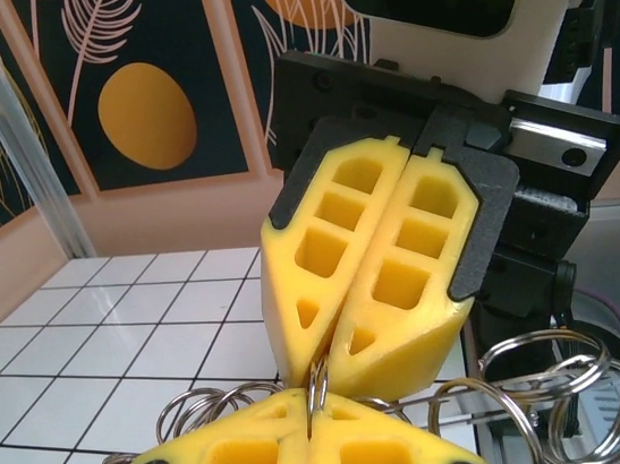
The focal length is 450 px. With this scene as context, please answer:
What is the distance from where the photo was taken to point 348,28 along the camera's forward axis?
0.637 meters

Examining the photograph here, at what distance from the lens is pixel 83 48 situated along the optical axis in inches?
28.10

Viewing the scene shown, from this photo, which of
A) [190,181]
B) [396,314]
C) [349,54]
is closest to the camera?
[396,314]

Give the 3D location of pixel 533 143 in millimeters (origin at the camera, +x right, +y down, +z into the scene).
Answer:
(63, -25, 129)

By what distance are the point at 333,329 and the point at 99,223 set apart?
0.893 meters

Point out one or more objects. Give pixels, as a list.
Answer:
- keyring (319, 387)

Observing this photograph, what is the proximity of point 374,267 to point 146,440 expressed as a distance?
44.0 centimetres

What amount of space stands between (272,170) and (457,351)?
0.431 m

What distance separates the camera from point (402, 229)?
0.356 feet

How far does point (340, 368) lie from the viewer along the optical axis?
9.1 centimetres

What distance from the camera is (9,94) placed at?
0.765m

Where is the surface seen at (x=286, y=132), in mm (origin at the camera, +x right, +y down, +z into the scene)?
(-8, -34, 153)

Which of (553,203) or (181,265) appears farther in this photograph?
(181,265)

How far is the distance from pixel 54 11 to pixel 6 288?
0.465 m

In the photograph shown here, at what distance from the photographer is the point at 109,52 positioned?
27.99 inches

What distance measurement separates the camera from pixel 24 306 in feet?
2.409

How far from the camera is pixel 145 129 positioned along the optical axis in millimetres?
767

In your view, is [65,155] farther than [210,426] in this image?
Yes
